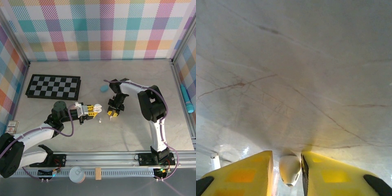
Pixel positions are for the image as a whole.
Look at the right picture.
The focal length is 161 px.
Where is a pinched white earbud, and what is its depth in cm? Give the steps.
Position in the image: (290, 170)
Edge pixels: (290, 155), (290, 186)
Size in pixels = 186 - 155 = 31 px
Actual size ≈ 1.7 cm
Depth = focal length * actual size / size in pixels = 161 * 1.7 / 31 = 8.8 cm
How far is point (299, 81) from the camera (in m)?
0.047
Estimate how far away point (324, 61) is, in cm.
4.0
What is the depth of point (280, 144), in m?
0.088
